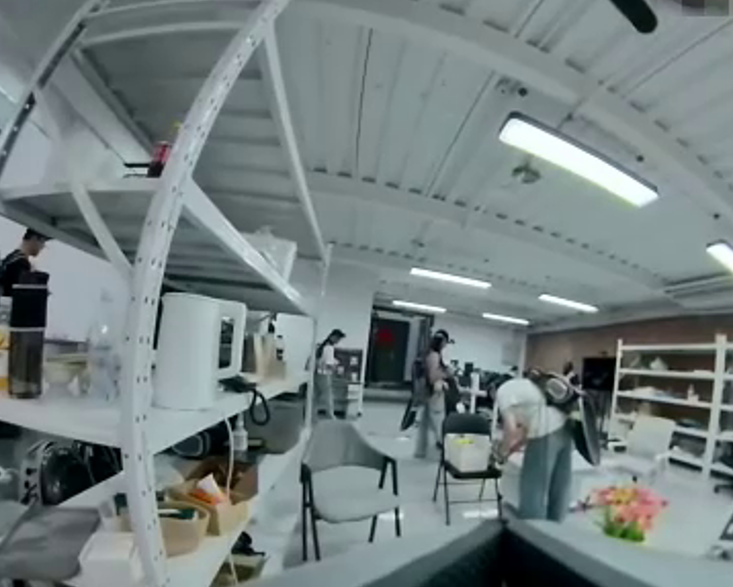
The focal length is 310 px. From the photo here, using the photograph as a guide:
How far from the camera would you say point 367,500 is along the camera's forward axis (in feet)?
4.636

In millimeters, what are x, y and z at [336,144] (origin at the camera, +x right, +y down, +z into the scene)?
(-311, -1301, 2840)

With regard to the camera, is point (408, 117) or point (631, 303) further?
point (631, 303)

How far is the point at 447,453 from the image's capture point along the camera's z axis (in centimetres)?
211.8

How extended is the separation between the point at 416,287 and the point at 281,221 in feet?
11.962

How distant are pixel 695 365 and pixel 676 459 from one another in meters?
1.520

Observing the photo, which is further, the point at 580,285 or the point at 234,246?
the point at 580,285

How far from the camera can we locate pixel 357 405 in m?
5.463

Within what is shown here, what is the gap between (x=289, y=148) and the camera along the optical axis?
3.743 feet

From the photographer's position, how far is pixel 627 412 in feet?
11.533

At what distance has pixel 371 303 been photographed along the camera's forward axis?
570.7cm

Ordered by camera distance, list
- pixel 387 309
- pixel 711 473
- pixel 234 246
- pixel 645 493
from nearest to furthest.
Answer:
pixel 645 493, pixel 234 246, pixel 711 473, pixel 387 309

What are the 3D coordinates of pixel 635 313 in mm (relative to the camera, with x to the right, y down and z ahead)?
(4284, 122, 3785)

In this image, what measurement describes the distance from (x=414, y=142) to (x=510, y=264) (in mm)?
2832

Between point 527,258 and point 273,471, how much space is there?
13.602ft

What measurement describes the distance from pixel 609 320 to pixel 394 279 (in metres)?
3.925

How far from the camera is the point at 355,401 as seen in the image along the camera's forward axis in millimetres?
5477

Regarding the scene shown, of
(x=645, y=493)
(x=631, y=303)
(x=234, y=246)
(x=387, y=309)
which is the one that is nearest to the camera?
(x=645, y=493)

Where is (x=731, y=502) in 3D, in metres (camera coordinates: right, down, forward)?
(3.439, 1.961, 1.111)

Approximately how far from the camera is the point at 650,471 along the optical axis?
158.3cm

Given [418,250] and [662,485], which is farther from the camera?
[418,250]

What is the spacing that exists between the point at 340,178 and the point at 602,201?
2.594m

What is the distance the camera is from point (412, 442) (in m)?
3.943
